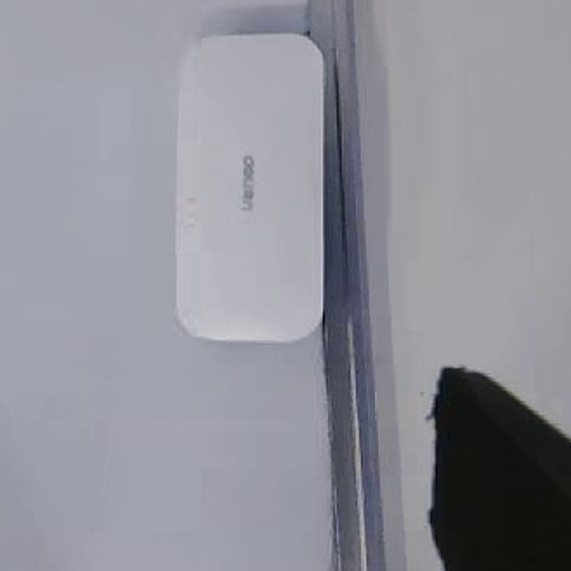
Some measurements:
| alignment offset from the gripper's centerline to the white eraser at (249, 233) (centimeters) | right: 2.5 and down: 6.6 |
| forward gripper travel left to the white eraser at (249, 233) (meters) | 0.221 |
